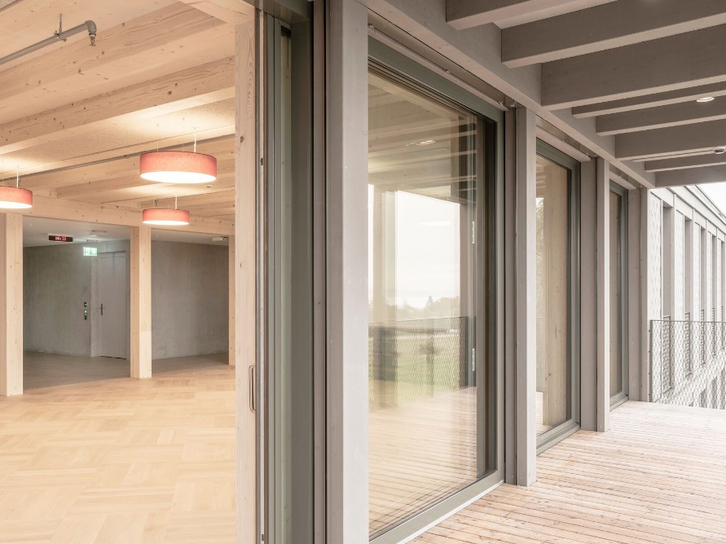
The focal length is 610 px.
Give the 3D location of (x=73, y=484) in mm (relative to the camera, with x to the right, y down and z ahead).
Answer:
(-2145, 1574, 4438)

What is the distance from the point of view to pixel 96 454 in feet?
17.4

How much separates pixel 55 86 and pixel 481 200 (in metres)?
3.14

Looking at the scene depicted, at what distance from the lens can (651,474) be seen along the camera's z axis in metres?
4.52

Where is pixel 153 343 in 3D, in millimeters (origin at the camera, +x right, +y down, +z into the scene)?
(-4670, 1589, 13392)

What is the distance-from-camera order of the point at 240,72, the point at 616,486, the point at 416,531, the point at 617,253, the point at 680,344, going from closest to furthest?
the point at 240,72 < the point at 416,531 < the point at 616,486 < the point at 617,253 < the point at 680,344

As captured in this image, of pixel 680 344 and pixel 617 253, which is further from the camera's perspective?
pixel 680 344

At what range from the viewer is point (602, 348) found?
6.04 metres

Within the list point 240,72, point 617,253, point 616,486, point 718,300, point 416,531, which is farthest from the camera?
point 718,300

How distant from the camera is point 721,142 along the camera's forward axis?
18.2 feet

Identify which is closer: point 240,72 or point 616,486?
point 240,72

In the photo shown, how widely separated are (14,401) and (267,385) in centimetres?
698

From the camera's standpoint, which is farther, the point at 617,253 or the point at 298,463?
the point at 617,253

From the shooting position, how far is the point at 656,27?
3.34m

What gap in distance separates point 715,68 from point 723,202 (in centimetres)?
1488

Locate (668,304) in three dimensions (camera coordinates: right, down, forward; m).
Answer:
(4.92, 0.53, 9.90)

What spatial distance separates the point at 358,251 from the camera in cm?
268

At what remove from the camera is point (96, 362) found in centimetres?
1248

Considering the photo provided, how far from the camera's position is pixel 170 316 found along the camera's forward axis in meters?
13.7

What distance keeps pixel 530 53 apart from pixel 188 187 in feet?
17.8

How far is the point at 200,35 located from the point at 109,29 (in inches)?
32.3

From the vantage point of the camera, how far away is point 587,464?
4.79 m

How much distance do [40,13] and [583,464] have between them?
491 centimetres
